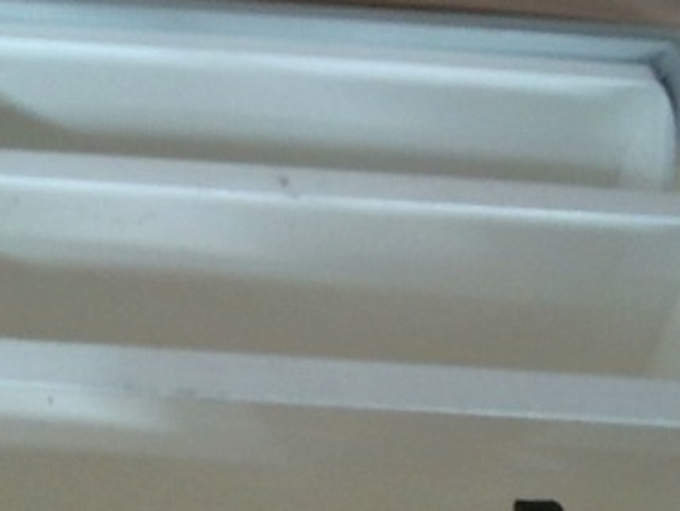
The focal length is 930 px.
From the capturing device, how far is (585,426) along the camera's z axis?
0.199m

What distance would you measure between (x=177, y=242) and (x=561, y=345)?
11.4cm

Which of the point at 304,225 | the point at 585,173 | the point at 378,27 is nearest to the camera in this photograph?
the point at 304,225

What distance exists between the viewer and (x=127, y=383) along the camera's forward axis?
0.644 ft

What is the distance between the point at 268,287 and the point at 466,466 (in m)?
0.083

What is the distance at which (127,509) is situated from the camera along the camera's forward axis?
0.212 metres

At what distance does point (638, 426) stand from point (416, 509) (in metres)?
0.052

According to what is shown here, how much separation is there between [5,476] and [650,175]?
0.693 ft

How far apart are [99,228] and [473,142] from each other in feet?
0.433

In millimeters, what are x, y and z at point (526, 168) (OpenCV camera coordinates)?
(64, -30, 322)

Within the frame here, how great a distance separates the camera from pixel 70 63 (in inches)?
11.79

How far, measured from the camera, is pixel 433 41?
0.993 ft

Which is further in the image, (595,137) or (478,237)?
(595,137)

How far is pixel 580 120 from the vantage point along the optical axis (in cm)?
30.9

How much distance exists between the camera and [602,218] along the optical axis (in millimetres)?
250

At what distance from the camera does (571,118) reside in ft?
1.014

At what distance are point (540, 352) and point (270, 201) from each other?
91mm

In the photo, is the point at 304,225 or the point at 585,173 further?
the point at 585,173

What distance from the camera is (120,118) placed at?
12.34 inches

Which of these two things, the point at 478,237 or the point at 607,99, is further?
the point at 607,99

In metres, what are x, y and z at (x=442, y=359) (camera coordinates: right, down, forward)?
(0.030, 0.030, 0.274)

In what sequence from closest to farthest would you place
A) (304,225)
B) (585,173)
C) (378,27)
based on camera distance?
(304,225)
(378,27)
(585,173)

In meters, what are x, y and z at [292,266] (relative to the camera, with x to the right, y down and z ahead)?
(-0.014, 0.003, 0.258)
